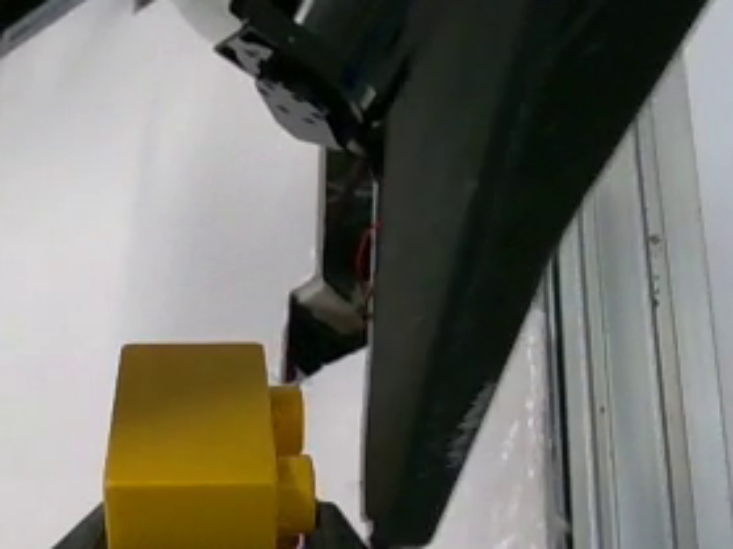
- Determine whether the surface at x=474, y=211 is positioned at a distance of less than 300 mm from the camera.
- yes
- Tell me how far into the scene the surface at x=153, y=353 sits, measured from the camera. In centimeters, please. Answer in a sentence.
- The surface at x=153, y=353 has a depth from the camera of 13 cm.
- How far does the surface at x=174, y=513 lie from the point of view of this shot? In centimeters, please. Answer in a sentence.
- The z-distance from the camera to the surface at x=174, y=513 is 11 cm.
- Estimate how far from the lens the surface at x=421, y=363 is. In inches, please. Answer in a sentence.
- In camera coordinates, the surface at x=421, y=363 has a depth of 4 in.
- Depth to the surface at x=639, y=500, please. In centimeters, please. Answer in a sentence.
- The distance from the camera to the surface at x=639, y=500 is 40 cm.
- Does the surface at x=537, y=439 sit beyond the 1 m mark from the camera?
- no
